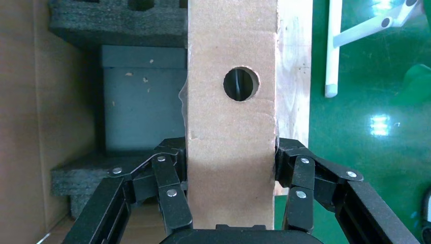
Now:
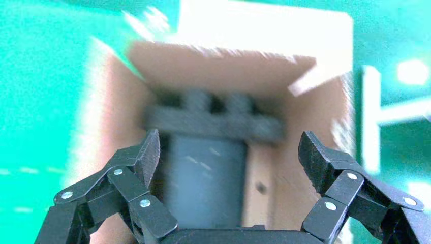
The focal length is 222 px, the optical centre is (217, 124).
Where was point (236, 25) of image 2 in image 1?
out of view
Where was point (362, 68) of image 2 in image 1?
out of view
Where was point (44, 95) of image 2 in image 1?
out of view
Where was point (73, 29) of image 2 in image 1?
out of view
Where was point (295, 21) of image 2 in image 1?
out of view
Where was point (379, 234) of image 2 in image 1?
on the gripper
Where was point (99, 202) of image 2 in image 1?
on the gripper
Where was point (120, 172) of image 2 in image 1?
on the gripper
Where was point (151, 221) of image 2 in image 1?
on the gripper
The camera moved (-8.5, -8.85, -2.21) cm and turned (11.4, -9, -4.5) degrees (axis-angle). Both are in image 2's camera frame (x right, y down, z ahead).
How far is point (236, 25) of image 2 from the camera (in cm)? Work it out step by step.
Match in image 1: out of view, so can't triangulate
Depth: about 47.4 cm
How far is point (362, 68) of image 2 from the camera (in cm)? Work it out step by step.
Match in image 1: out of view, so can't triangulate
Depth: about 46.9 cm
